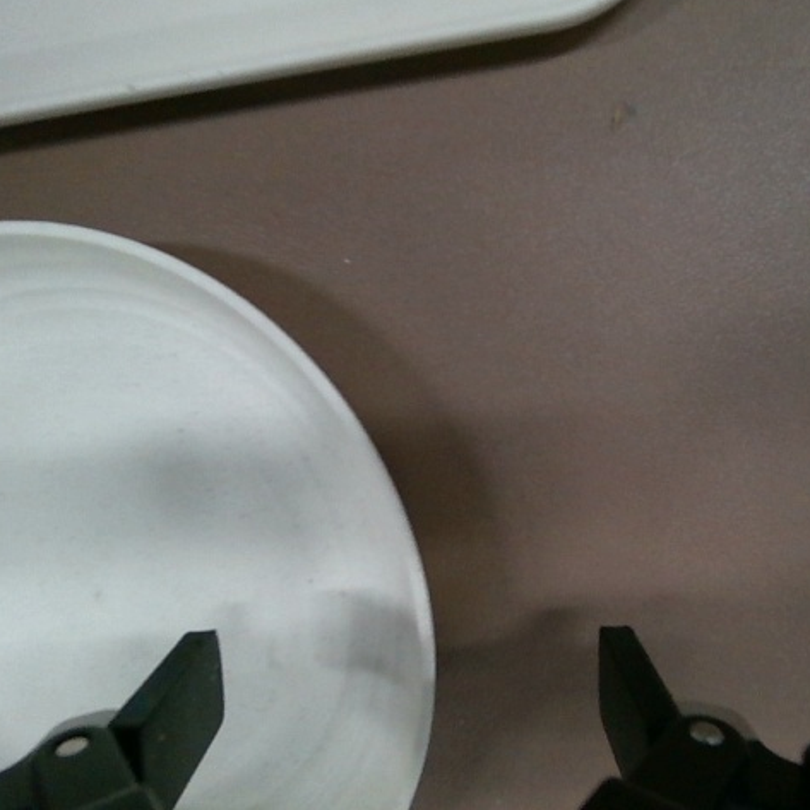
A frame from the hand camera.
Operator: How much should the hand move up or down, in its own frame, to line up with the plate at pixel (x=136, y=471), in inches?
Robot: 1.5 up
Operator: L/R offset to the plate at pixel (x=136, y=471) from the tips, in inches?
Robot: 2.9 to the left
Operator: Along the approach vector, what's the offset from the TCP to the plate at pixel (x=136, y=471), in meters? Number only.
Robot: 0.019
